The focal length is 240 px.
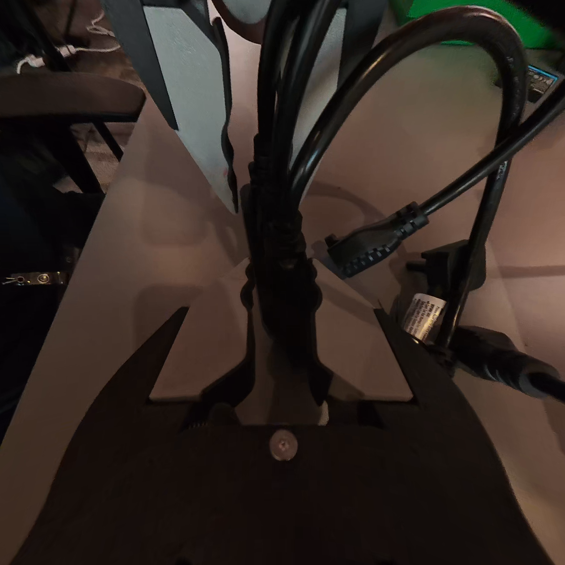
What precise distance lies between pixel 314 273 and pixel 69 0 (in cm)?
283.6

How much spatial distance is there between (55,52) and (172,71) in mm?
809

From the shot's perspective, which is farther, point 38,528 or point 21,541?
point 21,541

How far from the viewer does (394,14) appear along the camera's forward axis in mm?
349

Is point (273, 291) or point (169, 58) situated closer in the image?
point (169, 58)

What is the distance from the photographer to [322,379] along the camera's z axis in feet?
0.235

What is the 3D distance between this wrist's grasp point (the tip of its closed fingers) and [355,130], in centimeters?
19.4

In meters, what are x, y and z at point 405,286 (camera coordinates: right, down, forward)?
(0.097, 0.003, 0.187)

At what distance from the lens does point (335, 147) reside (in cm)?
24.1

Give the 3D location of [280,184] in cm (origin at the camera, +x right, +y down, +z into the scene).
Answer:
(-0.1, -4.6, 11.1)

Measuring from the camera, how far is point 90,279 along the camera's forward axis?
0.580 feet

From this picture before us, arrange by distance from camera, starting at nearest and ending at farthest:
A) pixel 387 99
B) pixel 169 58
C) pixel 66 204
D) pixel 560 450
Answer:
pixel 169 58
pixel 560 450
pixel 387 99
pixel 66 204

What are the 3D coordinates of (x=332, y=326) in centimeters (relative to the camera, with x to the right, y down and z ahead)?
(1.8, 1.6, 8.5)

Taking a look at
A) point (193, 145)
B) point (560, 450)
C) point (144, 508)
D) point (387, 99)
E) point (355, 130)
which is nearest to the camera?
point (144, 508)

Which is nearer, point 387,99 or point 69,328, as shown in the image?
point 69,328

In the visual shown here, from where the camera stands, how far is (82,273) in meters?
0.178

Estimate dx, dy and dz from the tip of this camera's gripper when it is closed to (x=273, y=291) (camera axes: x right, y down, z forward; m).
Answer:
(-0.005, 0.020, -0.007)

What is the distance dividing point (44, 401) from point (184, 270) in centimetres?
11.5

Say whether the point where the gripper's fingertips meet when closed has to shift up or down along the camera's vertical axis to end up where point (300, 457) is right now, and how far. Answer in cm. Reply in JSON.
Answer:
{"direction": "down", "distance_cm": 5.0}

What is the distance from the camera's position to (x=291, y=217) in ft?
0.366

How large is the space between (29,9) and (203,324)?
3.033 feet

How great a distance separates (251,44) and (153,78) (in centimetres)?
30.3

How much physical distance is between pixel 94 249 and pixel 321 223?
0.606 ft

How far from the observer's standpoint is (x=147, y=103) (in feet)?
0.830

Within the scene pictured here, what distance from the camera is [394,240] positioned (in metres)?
0.153

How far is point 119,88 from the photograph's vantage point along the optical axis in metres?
0.360

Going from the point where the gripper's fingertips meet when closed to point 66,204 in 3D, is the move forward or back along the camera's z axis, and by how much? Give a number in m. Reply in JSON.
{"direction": "forward", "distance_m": 0.143}
